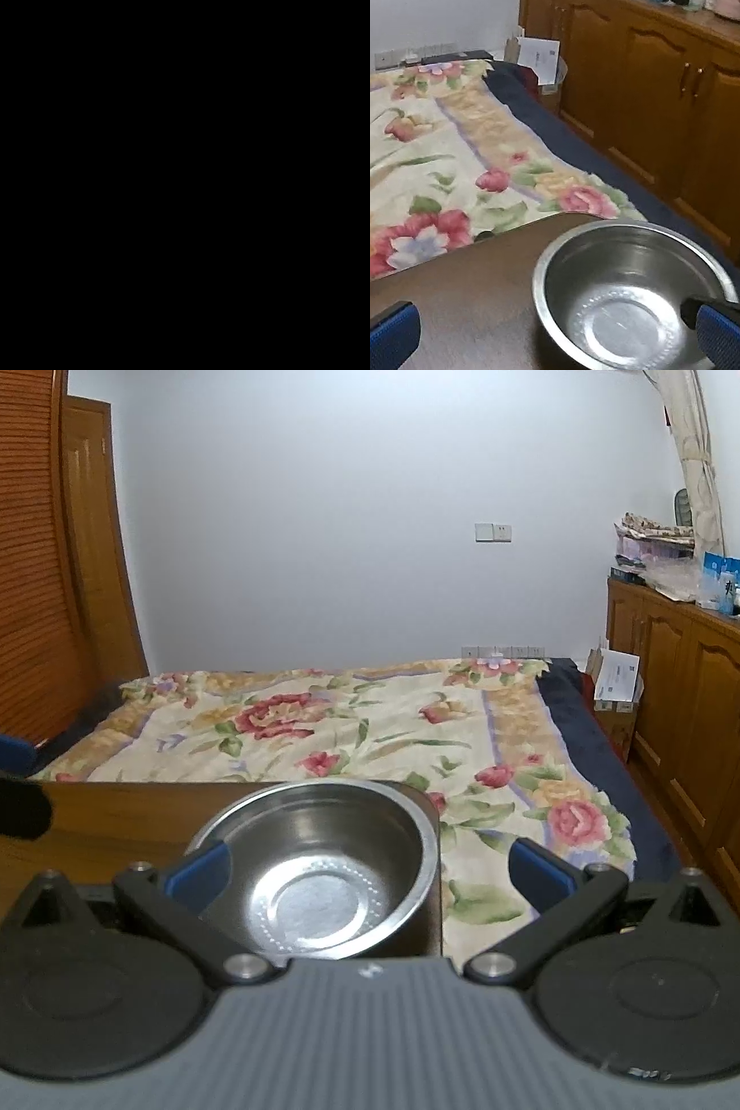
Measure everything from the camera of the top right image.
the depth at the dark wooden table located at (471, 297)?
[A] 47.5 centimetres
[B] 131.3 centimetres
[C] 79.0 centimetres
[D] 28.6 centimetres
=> D
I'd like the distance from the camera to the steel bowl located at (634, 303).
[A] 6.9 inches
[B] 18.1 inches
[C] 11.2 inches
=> C
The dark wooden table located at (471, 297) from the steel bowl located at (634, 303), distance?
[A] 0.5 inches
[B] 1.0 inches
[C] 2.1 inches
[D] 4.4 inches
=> D
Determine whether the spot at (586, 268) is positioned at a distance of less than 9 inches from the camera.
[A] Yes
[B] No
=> B
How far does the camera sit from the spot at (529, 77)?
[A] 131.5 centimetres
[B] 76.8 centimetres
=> A
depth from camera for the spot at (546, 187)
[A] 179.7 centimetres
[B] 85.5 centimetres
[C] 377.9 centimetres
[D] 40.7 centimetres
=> B
